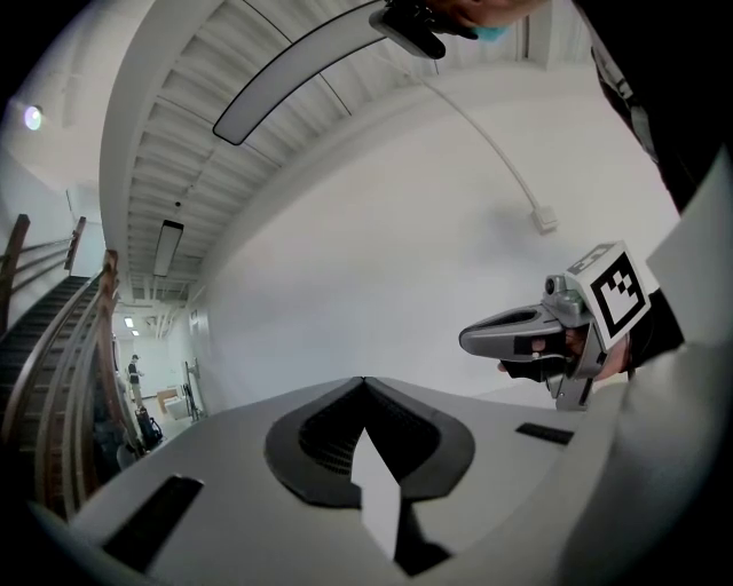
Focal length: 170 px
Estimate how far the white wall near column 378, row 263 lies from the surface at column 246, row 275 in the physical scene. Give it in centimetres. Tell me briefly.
That's roughly 116.5 centimetres.
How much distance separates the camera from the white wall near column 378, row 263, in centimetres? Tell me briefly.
Approximately 76.2 centimetres.
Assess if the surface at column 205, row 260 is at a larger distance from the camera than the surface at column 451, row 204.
Yes.
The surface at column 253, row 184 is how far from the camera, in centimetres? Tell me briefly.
Roughly 124.5 centimetres.
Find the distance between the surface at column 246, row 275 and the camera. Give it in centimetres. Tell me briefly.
127.7 centimetres or so.
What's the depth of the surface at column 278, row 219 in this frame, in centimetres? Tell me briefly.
Somewhere near 111.2 centimetres.
